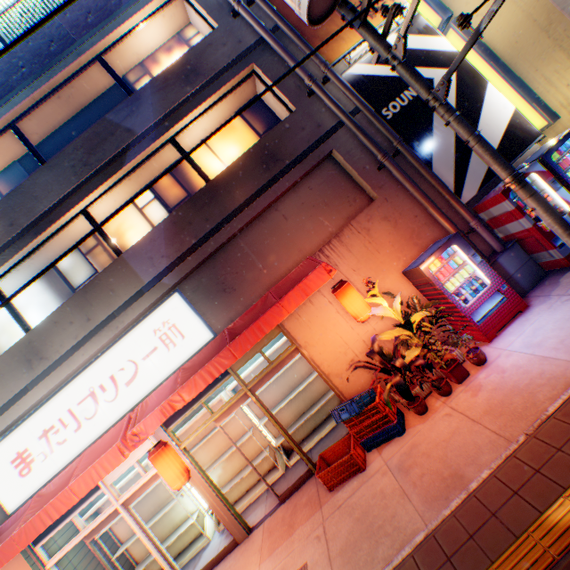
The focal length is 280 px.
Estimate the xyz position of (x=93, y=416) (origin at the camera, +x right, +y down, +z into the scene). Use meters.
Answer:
(-4.46, 3.07, 6.66)

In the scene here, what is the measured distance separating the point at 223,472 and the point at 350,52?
38.4 ft

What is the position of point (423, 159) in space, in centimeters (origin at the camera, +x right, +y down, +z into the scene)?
(328, -296, 675)

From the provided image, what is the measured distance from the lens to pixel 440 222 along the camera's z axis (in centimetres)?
651

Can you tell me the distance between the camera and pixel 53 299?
772 cm

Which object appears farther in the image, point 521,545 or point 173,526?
point 173,526

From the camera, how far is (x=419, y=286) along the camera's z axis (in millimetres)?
6402

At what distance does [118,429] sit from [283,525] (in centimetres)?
395

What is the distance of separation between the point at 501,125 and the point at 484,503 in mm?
7819

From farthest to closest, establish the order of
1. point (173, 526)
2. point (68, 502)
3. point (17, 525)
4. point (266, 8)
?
point (173, 526) > point (266, 8) > point (17, 525) > point (68, 502)

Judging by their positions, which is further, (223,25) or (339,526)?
(223,25)

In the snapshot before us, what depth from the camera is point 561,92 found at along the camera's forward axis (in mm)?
8359

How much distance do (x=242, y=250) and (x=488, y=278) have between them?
538cm

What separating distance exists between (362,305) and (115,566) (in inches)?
367

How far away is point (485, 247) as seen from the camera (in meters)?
6.75

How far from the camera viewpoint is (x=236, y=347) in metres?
5.60

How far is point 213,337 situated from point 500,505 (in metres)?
5.63

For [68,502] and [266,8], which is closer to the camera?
[68,502]

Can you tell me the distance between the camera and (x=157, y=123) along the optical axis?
23.1ft

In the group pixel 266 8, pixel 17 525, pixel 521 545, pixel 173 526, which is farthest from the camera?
pixel 173 526

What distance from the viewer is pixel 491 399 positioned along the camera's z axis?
4.50 metres

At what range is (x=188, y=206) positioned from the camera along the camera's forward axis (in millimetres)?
6863

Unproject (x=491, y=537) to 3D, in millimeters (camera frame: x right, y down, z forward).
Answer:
(2155, 2639, 2979)
